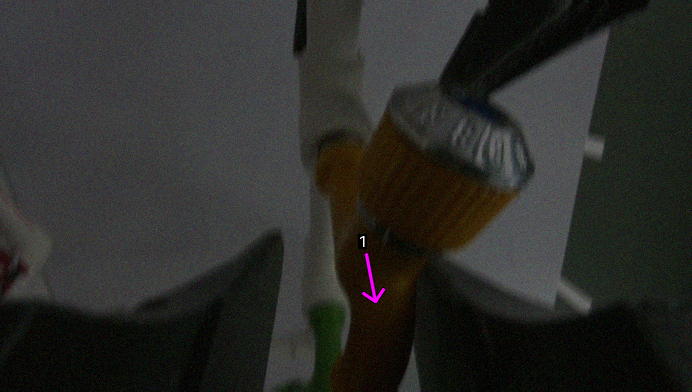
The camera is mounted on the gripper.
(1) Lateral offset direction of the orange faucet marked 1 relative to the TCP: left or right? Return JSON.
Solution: {"estimate": "right"}
